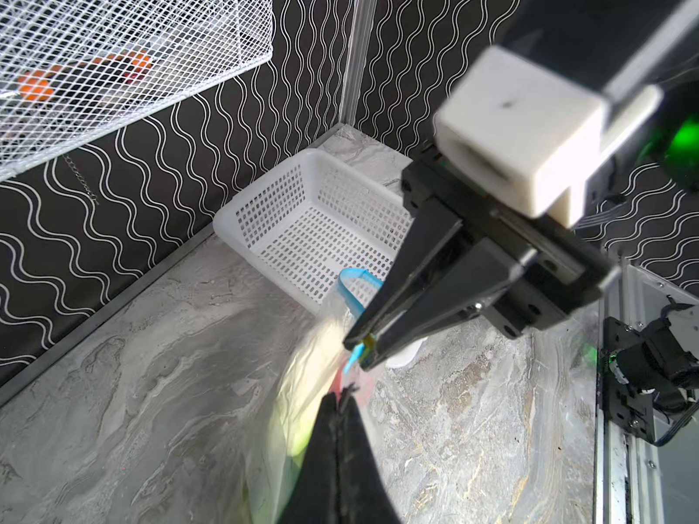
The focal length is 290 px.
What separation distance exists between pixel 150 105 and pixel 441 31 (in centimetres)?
62.6

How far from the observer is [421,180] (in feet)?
0.473

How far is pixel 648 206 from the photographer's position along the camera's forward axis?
0.611 metres

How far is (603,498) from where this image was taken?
1.423 ft

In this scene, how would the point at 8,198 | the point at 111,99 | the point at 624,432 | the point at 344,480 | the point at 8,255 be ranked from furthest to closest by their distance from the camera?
the point at 624,432
the point at 8,255
the point at 8,198
the point at 111,99
the point at 344,480

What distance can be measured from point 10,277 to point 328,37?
2.182 feet

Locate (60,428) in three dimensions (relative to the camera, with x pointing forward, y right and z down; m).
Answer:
(0.360, -0.353, 0.190)

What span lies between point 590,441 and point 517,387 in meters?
0.116

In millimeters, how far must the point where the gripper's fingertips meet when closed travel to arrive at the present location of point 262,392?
370

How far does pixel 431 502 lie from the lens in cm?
39.5

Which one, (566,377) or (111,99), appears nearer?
(111,99)

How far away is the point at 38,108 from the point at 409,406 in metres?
0.492

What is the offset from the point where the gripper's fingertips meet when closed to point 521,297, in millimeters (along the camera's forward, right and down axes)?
(54, 90, -29)

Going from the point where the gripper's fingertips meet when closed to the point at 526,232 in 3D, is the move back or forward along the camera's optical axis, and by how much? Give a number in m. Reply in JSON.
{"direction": "forward", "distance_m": 0.034}

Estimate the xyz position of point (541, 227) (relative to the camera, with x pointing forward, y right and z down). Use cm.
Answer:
(12.9, 8.3, -1.5)

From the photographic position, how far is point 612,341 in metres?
0.562

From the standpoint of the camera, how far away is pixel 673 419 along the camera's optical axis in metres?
0.503

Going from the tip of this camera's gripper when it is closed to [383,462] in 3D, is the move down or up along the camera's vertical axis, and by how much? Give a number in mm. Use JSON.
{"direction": "down", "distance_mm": 203}

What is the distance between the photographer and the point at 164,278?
19.00 inches

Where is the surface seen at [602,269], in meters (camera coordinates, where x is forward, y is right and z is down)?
(0.118, 0.099, 0.002)

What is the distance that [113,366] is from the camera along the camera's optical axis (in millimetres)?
404

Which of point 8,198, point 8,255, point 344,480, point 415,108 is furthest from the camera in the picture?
point 415,108

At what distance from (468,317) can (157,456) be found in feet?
1.346

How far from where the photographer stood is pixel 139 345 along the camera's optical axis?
0.424 metres

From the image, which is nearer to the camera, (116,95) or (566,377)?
(116,95)

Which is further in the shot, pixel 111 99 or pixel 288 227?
pixel 288 227

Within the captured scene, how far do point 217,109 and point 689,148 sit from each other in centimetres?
54.2
